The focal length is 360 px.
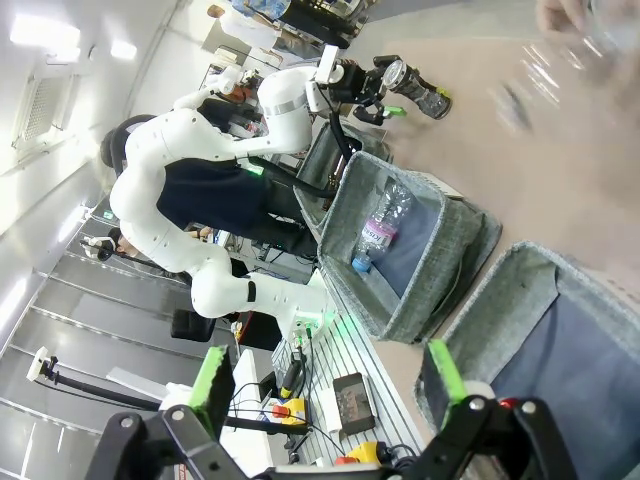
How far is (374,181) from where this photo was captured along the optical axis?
2.201 feet

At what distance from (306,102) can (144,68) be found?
4.944 meters

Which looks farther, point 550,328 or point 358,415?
point 358,415

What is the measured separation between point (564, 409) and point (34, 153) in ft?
14.427

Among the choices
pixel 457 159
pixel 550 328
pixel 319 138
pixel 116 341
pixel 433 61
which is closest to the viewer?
pixel 550 328

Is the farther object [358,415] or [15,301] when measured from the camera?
[15,301]

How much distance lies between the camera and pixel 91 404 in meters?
2.905

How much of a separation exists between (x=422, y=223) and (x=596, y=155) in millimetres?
309

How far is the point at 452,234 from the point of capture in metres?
0.422

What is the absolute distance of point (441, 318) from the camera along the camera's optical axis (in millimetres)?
490

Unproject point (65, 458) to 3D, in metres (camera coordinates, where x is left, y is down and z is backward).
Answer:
(2.382, 1.973, -2.358)

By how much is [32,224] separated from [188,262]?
386.5 centimetres

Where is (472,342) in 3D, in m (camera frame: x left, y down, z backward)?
(-0.177, 0.111, -0.389)

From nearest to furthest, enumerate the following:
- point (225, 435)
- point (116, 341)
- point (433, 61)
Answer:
point (433, 61)
point (225, 435)
point (116, 341)

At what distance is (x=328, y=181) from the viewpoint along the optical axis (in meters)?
0.965

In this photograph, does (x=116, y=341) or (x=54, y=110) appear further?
(x=116, y=341)

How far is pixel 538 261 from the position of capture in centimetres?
34.0

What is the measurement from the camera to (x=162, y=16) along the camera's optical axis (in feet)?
13.415

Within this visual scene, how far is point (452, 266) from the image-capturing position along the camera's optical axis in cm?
44.4

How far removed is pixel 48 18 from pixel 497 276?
386.2 cm

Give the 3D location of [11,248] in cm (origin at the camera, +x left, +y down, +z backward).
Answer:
(340.3, 1.6, -295.5)

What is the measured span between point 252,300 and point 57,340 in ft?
11.669

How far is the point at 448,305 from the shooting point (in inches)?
19.10
